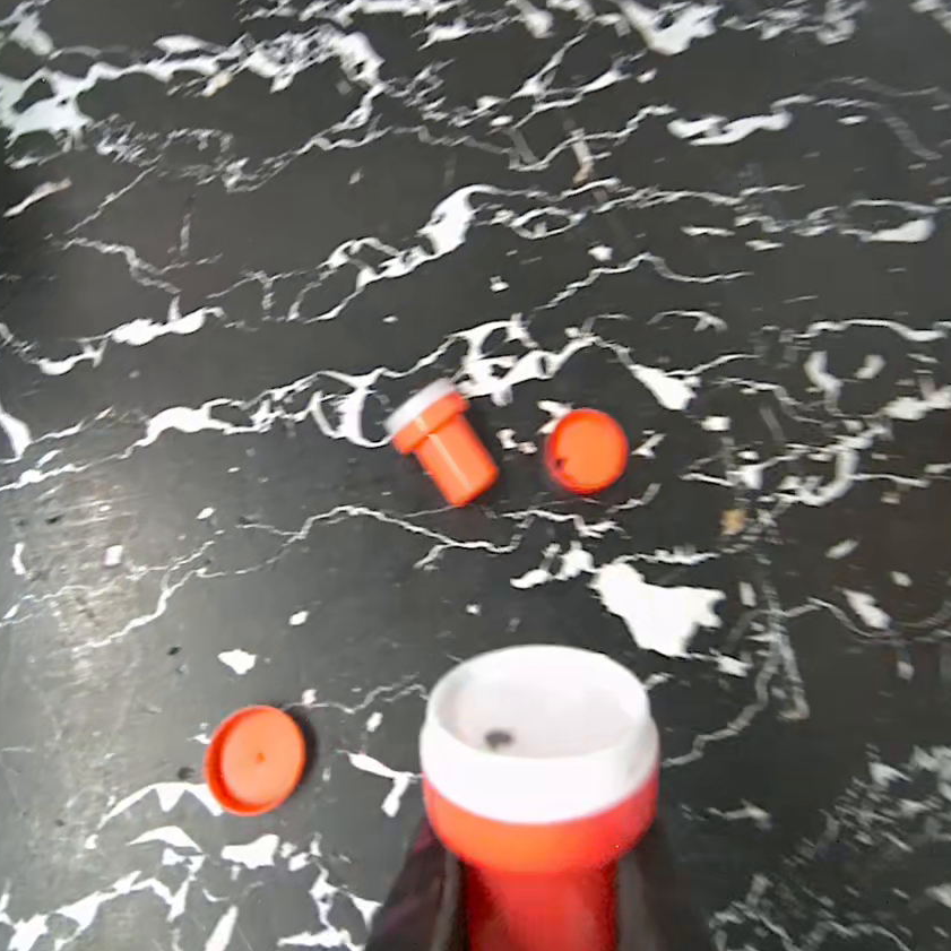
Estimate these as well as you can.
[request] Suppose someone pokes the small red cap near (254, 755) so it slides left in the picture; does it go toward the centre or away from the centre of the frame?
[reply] away from the centre
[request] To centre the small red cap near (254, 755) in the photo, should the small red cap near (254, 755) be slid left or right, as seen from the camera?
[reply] right
